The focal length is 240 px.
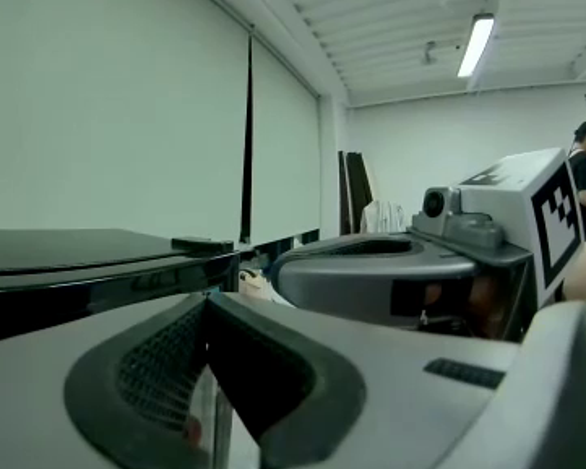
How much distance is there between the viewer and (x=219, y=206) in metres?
1.497

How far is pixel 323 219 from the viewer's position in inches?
134.70

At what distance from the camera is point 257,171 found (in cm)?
183.8

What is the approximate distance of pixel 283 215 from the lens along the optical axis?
7.536 feet

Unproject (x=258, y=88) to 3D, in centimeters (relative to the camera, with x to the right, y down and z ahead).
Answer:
(-21.7, -117.4, 176.5)

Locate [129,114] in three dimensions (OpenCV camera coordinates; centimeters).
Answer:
(-67.7, -50.1, 79.2)

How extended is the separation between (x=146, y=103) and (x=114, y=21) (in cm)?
41.8

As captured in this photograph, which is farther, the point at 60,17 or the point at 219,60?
the point at 219,60

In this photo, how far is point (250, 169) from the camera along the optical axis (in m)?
1.747

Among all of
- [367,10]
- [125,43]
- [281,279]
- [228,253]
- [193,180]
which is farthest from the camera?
[367,10]

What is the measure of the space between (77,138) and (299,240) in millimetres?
2405

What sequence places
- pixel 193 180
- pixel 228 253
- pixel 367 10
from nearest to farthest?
1. pixel 228 253
2. pixel 193 180
3. pixel 367 10

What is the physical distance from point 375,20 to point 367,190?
6.491ft

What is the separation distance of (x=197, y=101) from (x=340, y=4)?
1783mm

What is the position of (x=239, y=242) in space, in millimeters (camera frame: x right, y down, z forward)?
(-378, 66, 1775)

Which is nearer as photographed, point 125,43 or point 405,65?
point 125,43

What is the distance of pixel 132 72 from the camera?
29.76 inches

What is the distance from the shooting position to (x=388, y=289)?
13.8 centimetres

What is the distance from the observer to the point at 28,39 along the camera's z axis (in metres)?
0.320

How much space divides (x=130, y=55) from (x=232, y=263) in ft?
3.560

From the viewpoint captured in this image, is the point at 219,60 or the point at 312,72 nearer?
the point at 219,60

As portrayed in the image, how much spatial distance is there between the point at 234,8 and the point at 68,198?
176.1 cm

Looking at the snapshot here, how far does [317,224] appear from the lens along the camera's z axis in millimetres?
3216
